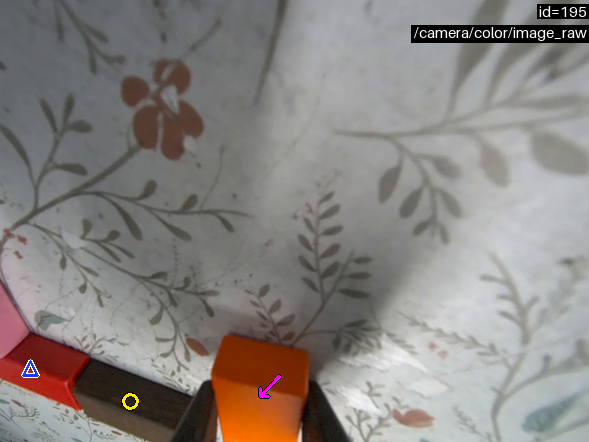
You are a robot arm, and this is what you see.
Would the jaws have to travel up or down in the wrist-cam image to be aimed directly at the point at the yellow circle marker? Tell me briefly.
Down, in its own frame.
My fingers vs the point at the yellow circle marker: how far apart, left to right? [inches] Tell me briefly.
Something like 2.5in left.
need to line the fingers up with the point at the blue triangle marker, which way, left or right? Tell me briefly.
Left, as far as I can tell.
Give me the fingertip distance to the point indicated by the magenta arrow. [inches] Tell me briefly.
approx 0.5in
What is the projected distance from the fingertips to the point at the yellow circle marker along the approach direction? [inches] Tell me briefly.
Close to 0.7in.
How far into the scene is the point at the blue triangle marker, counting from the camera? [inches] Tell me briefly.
5.1in or so.
